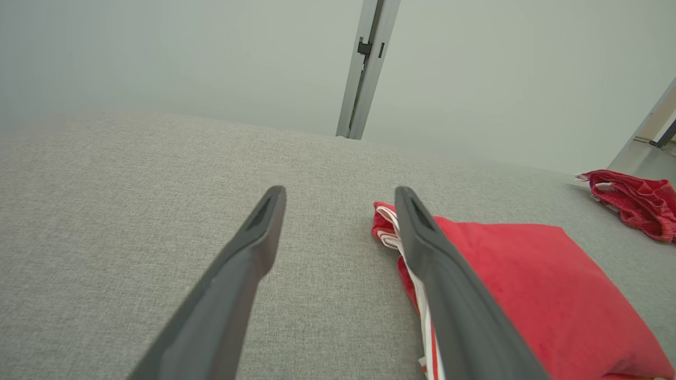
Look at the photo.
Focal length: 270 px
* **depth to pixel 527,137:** 84.6 centimeters
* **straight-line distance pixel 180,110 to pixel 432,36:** 65.2 centimeters
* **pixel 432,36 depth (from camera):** 64.2 centimeters
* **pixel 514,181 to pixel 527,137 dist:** 53.0 centimeters
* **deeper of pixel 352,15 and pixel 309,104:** Pixel 309,104
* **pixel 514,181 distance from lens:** 44.2 centimeters
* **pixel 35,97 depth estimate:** 59.6 centimeters
